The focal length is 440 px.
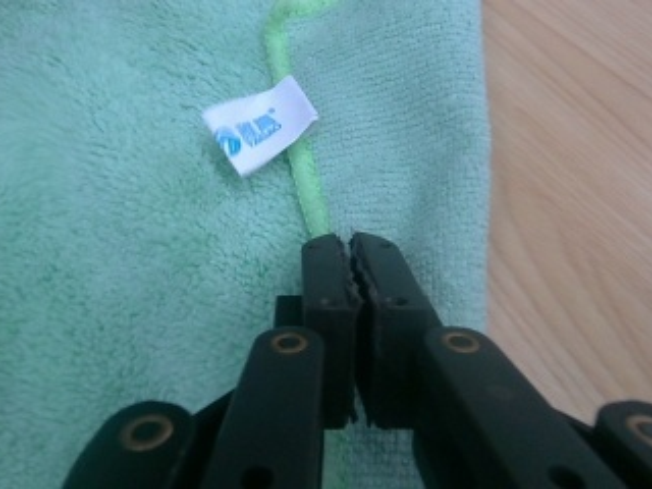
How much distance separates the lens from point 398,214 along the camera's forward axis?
10.1 cm

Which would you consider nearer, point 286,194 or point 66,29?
point 286,194

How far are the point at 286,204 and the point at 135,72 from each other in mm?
66

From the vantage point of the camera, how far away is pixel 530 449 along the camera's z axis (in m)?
0.050

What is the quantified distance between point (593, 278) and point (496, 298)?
0.091ft

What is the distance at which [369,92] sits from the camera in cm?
12.0

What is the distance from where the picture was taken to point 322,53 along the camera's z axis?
5.07 inches

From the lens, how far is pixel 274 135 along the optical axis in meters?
0.109

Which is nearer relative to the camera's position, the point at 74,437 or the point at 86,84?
the point at 74,437

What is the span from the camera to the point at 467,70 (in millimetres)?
115

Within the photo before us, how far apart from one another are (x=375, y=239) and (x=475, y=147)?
0.108 feet

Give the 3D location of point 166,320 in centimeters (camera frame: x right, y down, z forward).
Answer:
(-3.4, 1.6, 9.2)

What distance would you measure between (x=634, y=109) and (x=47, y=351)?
0.570 ft

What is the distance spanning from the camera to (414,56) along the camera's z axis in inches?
4.78

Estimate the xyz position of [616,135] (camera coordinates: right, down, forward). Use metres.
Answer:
(0.088, -0.033, 0.137)

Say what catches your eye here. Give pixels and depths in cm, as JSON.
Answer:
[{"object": "white label", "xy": [263, 123], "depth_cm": 11.1}]

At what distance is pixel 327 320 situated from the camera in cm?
7.4

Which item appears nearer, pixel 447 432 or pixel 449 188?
pixel 447 432
